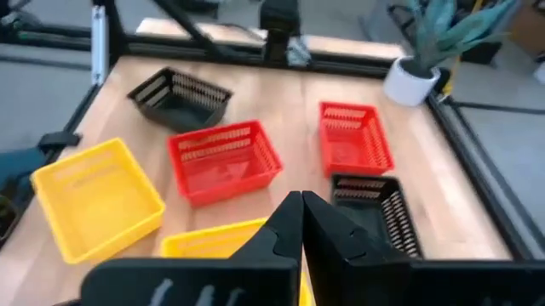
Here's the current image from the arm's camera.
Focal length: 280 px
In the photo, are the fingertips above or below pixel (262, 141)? below
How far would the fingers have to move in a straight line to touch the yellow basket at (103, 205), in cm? 38.1 cm
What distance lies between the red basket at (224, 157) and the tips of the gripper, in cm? 37.4 cm
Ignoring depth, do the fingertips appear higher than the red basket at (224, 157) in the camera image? no
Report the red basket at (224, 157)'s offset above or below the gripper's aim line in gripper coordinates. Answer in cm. down: 11.4 cm
